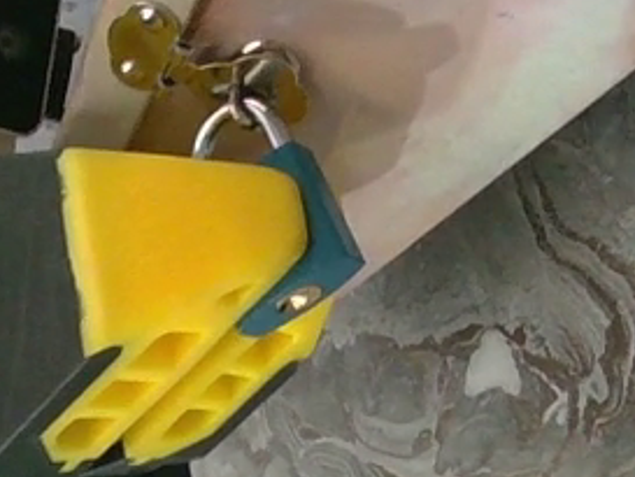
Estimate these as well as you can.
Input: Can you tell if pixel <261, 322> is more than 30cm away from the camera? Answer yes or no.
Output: no
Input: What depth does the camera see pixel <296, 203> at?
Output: roughly 14.9cm
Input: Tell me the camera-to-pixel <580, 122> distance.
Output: roughly 23.5cm
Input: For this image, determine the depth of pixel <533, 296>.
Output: roughly 23.4cm
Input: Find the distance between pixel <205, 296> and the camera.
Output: roughly 14.1cm
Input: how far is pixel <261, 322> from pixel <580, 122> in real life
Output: roughly 11.8cm
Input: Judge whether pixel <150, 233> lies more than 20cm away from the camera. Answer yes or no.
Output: no
